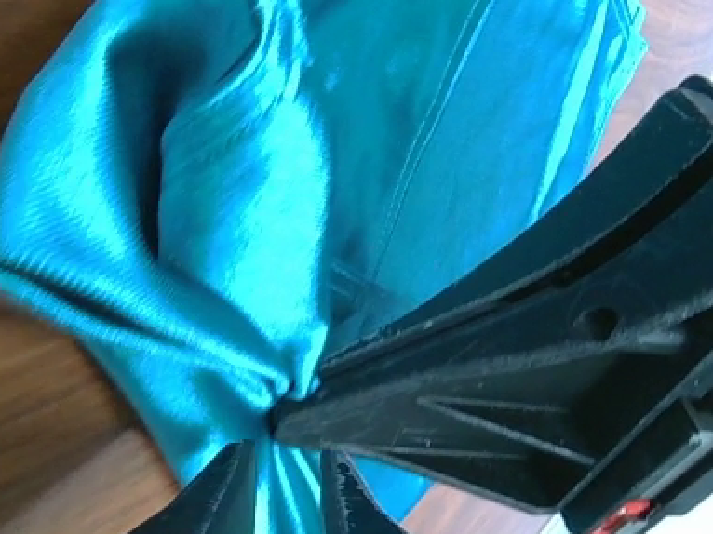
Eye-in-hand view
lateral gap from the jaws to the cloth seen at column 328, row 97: 0.9 cm to the right.
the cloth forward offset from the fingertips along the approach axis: 7.1 cm.
